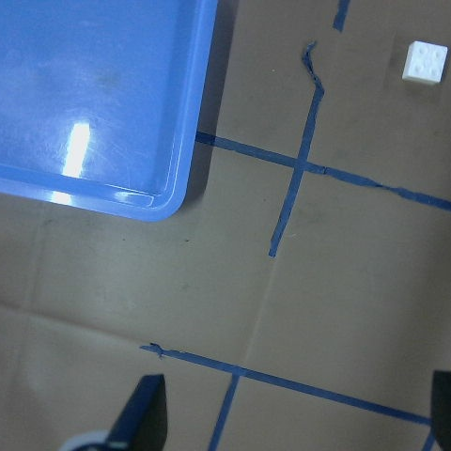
What is the remaining forward travel for the fingers to reach the block at (426,58), in centimetres? -> 26.9
From the wrist cam's point of view, where is the block at (426,58) relative to the gripper's aim, horizontally and vertically, in centimetres? Count right and up as positive. -> (13.8, 18.5)
